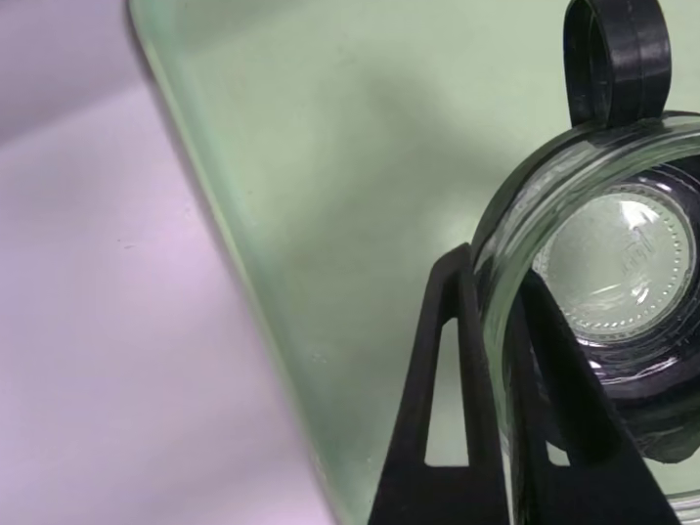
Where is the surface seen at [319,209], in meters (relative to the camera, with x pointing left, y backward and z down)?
(0.009, -0.209, -0.017)

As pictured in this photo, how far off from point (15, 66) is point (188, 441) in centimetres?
13.7

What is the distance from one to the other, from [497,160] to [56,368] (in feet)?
0.52

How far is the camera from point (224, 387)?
0.691 ft

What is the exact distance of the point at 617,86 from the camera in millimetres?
97

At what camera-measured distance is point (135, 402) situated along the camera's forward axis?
8.42 inches

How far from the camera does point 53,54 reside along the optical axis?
0.23 m

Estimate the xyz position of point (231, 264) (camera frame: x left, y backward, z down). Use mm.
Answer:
(38, -214, 1)

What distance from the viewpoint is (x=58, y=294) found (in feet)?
0.72

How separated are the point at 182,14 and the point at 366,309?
114 mm

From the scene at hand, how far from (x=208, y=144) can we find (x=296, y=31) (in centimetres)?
4.7

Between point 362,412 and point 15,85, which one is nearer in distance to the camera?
point 362,412

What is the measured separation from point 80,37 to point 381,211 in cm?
11.6

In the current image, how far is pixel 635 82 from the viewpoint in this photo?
96 mm

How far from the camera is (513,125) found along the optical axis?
0.666 ft

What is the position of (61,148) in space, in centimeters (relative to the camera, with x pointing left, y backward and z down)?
(9.4, -22.3, -3.7)

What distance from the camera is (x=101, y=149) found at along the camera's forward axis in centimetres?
22.2

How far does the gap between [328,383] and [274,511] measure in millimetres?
46

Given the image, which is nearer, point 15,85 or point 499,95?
point 499,95

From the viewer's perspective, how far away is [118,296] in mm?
217
